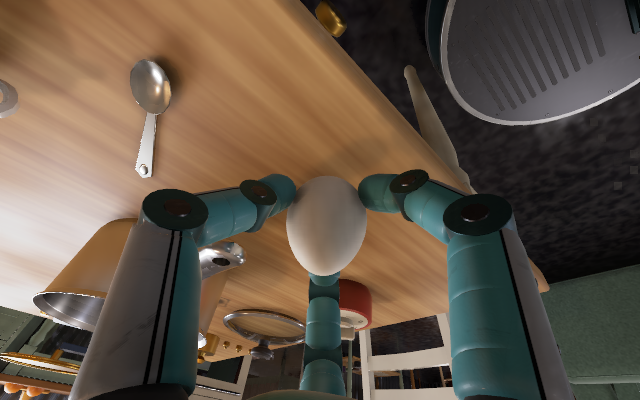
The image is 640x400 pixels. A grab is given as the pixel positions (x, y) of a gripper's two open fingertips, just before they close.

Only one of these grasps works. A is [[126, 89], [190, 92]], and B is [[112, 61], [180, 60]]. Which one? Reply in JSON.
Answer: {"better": "A", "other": "slips"}

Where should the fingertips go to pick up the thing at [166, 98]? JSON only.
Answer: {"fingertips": [[117, 63], [190, 105]]}

